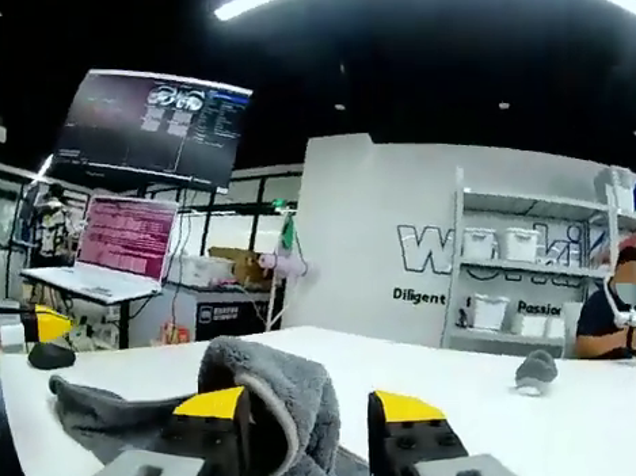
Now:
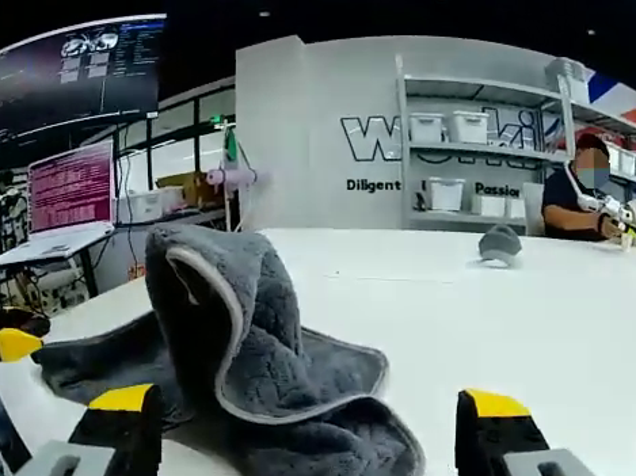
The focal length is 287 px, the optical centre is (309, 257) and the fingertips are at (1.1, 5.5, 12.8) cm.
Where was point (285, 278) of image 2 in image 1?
[334, 407]
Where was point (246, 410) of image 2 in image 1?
out of view
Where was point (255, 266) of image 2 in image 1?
[316, 402]
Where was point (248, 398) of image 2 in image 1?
out of view
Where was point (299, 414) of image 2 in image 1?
out of view
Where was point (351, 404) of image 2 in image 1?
out of view
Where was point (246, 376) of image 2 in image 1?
out of view
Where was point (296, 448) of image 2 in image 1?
out of view
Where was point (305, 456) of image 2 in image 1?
out of view
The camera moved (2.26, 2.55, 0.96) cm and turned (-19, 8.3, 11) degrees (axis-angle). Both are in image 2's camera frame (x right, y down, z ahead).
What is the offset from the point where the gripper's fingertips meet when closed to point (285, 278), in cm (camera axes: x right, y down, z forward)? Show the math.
Match in image 1: (334, 407)
Lens distortion: too large to triangulate
Estimated depth ≈ 21.9 cm
Right of the camera = (x - centre x) · depth / focal length = (285 - 309) · 21.9 / 287 = -1.8 cm
Down from the camera = (y - centre y) · depth / focal length = (278 - 257) · 21.9 / 287 = 1.6 cm
Offset = (right, down, depth) - fingertips = (-1.8, 1.6, 21.9) - (1.1, 5.5, 12.8) = (-2.9, -3.9, 9.1) cm
Is that point where the fingertips would close? no
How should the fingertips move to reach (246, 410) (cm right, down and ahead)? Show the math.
Match in image 1: out of view, so can't triangulate
Estimated depth ≈ 17.0 cm
Right of the camera ≈ -4.2 cm
Down from the camera ≈ 10.3 cm
Offset = (right, down, depth) - fingertips = (-4.2, 10.3, 17.0) - (1.1, 5.5, 12.8) = (-5.3, 4.8, 4.2) cm
Is that point where the fingertips would close? no
